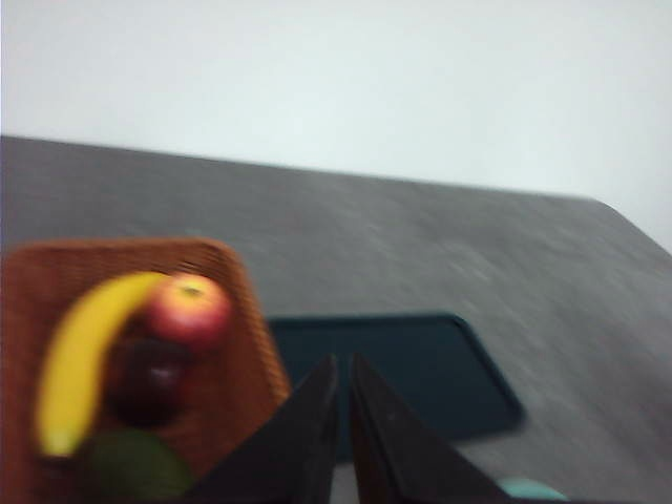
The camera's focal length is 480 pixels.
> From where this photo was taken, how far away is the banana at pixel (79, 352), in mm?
Its depth is about 351 millimetres.
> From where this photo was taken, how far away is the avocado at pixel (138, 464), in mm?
Its depth is about 290 millimetres.
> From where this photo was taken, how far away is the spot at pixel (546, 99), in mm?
Its depth is about 880 millimetres.
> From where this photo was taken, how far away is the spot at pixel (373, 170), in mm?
Its depth is about 858 millimetres.
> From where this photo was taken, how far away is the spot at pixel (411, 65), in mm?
Its depth is about 751 millimetres.
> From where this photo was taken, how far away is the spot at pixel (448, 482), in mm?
Its depth is about 69 millimetres.
